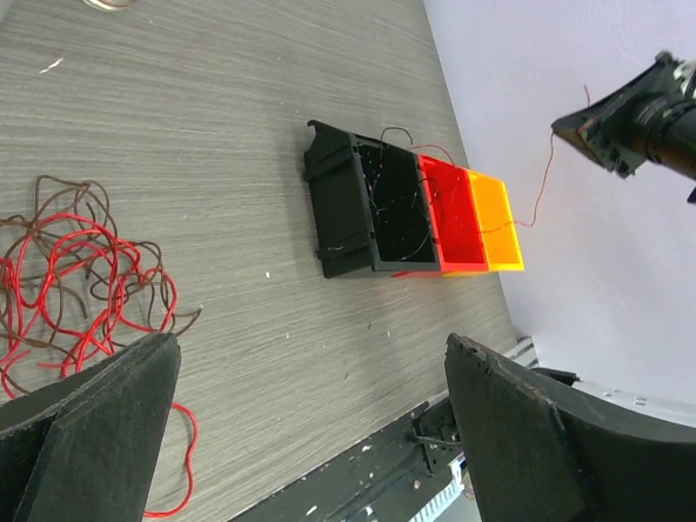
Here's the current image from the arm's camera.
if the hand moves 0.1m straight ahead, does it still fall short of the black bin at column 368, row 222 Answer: Yes.
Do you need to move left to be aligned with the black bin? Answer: No.
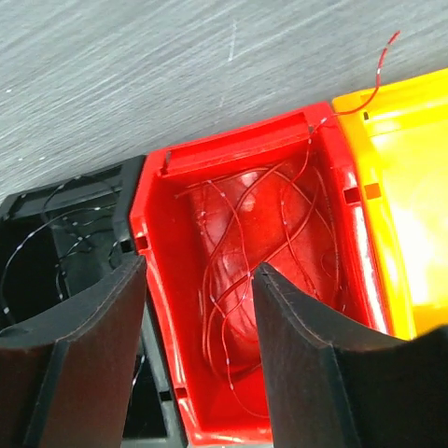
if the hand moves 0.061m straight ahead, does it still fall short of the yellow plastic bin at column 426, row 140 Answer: Yes.
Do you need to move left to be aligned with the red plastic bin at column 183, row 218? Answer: Yes.
